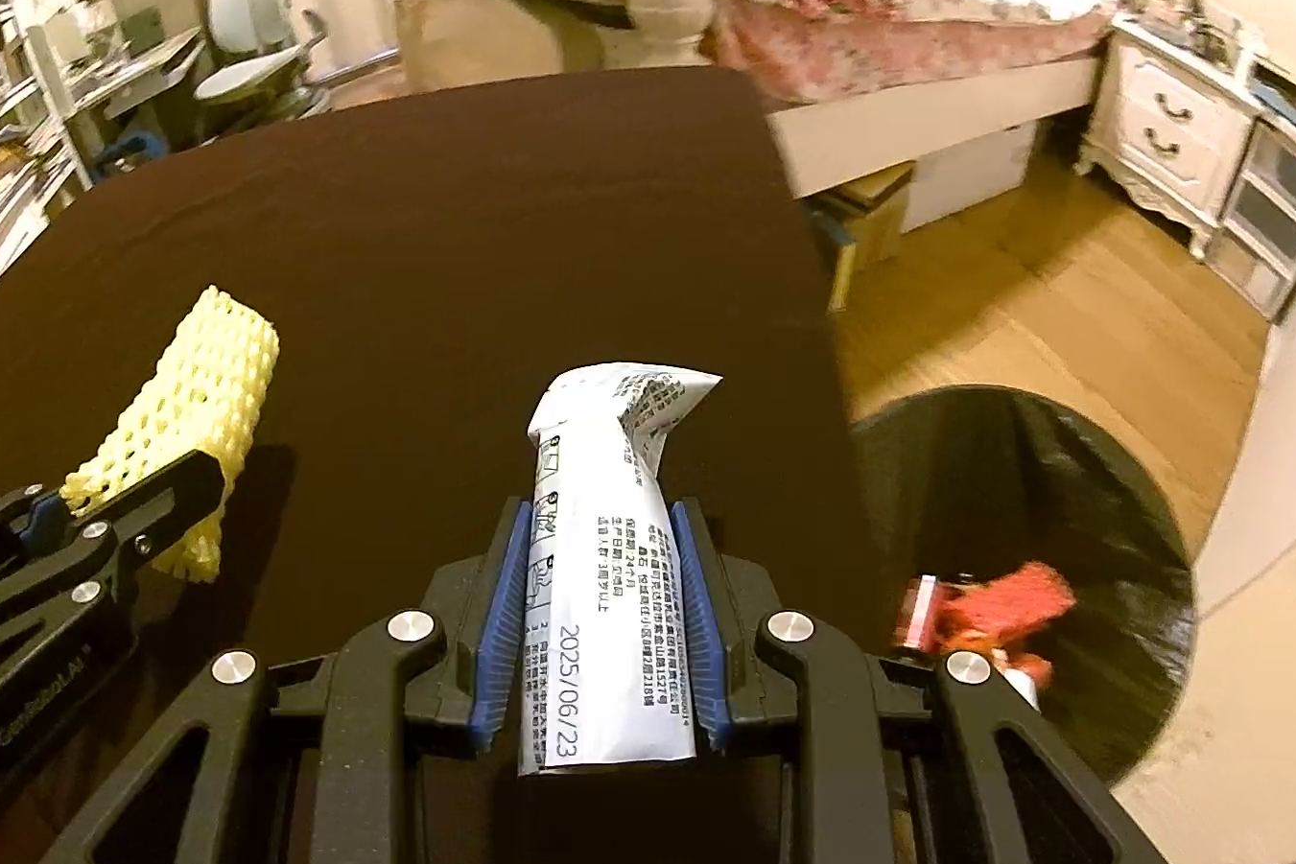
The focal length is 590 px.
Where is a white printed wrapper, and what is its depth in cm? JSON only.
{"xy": [604, 648], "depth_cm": 8.4}
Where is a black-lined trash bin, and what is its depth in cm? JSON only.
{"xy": [977, 479], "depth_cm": 32.5}
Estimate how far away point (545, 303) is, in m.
0.226
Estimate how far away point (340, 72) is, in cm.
229.9
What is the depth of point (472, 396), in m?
0.197
